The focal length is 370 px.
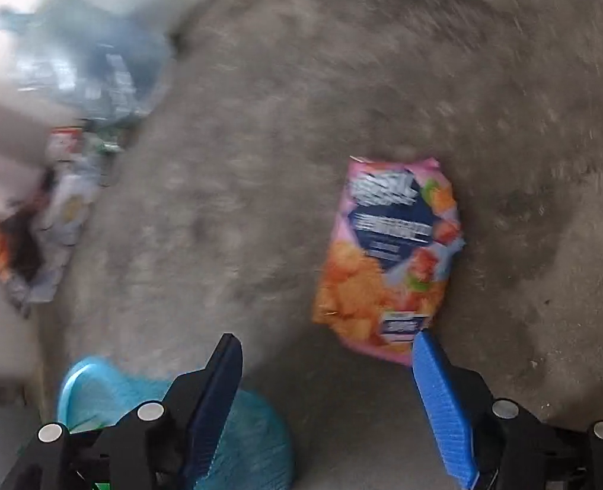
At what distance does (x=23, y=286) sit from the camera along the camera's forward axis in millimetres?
765

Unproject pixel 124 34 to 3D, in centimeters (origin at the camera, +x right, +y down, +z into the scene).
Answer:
(-41.7, -48.5, 67.2)

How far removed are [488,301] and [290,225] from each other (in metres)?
0.253

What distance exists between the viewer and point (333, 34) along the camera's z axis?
48.7cm

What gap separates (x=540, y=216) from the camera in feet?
0.949

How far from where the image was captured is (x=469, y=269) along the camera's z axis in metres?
0.321

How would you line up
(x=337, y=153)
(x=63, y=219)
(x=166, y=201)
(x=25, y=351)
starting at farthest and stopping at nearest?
(x=25, y=351), (x=63, y=219), (x=166, y=201), (x=337, y=153)

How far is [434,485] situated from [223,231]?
429 mm

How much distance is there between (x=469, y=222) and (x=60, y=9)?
2.855 ft

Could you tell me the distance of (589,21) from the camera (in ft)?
0.884

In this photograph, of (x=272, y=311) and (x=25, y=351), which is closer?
(x=272, y=311)

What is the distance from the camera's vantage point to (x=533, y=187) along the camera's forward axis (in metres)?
0.297

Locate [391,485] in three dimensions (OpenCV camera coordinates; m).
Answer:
(0.091, 0.256, 0.318)

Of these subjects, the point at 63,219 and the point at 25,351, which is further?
the point at 25,351

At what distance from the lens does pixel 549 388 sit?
25.4 cm

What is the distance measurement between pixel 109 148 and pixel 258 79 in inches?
18.49

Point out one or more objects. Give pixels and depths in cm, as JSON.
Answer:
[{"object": "basket", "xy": [240, 452], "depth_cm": 30.1}]

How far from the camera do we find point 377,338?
347mm
